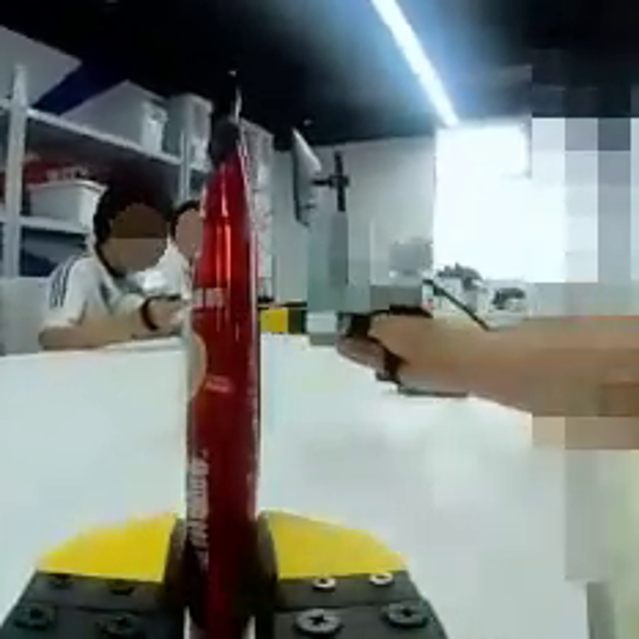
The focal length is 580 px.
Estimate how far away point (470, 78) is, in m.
4.49
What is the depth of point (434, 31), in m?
3.76
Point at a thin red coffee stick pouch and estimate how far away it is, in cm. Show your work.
Position in the image: (223, 292)
Opposite edges: (187, 444), (256, 444)
Size in pixels = 256 - 187 = 69 px
Real size: about 1.2 cm
Distance = focal length * real size / size in pixels = 580 * 1.2 / 69 = 10.1 cm
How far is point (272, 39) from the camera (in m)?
4.00
